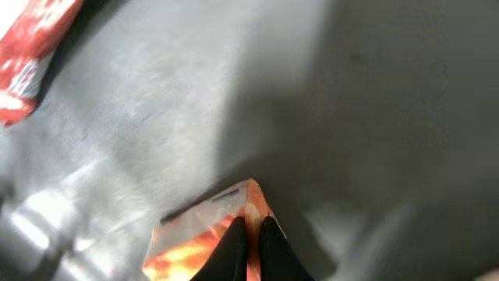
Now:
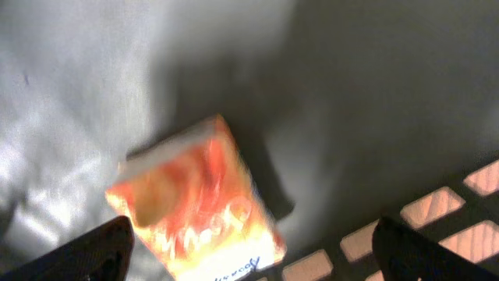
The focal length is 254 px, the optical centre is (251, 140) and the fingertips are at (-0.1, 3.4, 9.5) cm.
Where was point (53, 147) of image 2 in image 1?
[103, 197]
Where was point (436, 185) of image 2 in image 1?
out of view
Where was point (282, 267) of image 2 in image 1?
out of view
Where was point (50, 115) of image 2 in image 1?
[103, 168]
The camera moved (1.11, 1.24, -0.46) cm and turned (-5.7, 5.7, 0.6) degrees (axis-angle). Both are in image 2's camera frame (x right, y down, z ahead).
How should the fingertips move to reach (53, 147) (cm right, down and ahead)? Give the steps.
Match in image 1: (103, 197)
Lens distortion: small
Corrected for the turn = (103, 197) rotated by (5.7, -5.7, -0.6) degrees = (71, 176)
Shift in y = 176 − 147 = 29 px
Pixels from centre = 176 − 140 = 36 px
Depth = (focal length × move down − pixels from centre × move ahead) ÷ shift = (254 × 1.24 − 36 × (-0.46)) ÷ 29 = (314.96 − (-16.56)) ÷ 29 = 331.52 ÷ 29 = 11.4 cm
Right of the camera = (x − centre x) × depth ÷ focal length = (53 − 251) × 11.4 ÷ 254 = -8.9 cm
Down from the camera = (y − centre y) × depth ÷ focal length = (147 − 140) × 11.4 ÷ 254 = 0.3 cm
Offset = (right, down, depth) − fingertips = (-8.9, 0.3, 11.4) − (-0.1, 3.4, 9.5) = (-8.8, -3.1, 1.9) cm
If I closed now, would that point be between the fingertips? no
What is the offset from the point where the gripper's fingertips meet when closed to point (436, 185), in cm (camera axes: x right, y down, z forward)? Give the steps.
Match in image 1: out of view, so can't triangulate
Depth by eye ≈ 13.7 cm
Right of the camera = (x − centre x) × depth ÷ focal length = (436 − 251) × 13.7 ÷ 254 = 10.0 cm
Down from the camera = (y − centre y) × depth ÷ focal length = (185 − 140) × 13.7 ÷ 254 = 2.4 cm
Offset = (right, down, depth) − fingertips = (10.0, 2.4, 13.7) − (-0.1, 3.4, 9.5) = (10.1, -1.0, 4.2) cm
If I closed now, would that point be between the fingertips? no
